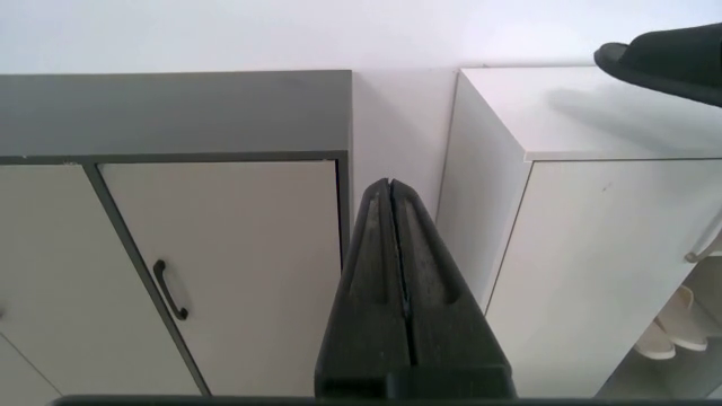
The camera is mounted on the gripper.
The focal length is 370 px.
(1) Need depth of the spot at pixel (x=166, y=368) from the camera. Report lengths in mm. Just the number.
Solution: 582
(2) Next: the spot at pixel (x=660, y=184) or the spot at pixel (x=525, y=336), which is closer to the camera?
Solution: spot at pixel (x=660, y=184)
(3) how far away is the spot at pixel (x=524, y=244) from the camera in this shot
Report lengths in mm. Just the number.
Solution: 417
(4) What depth does the camera see the spot at pixel (x=326, y=107) at, in mm? Just the number.
Solution: 440
(5) i need the depth for the spot at pixel (x=29, y=254)
Report lengths in mm. Just the number.
Solution: 444
